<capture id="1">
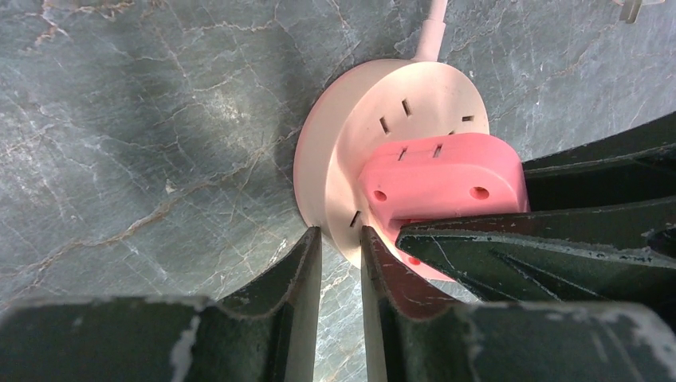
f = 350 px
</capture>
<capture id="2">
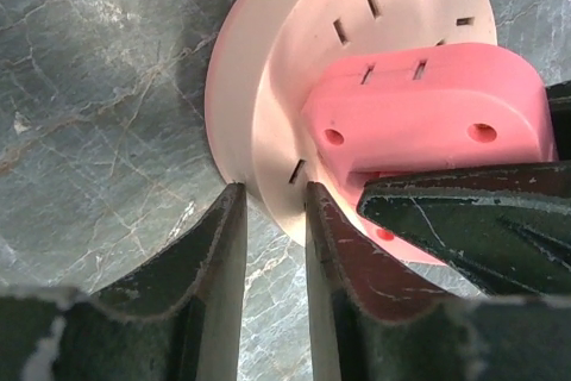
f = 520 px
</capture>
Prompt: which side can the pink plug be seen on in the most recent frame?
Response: right

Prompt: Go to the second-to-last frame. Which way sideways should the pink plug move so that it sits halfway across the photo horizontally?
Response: left

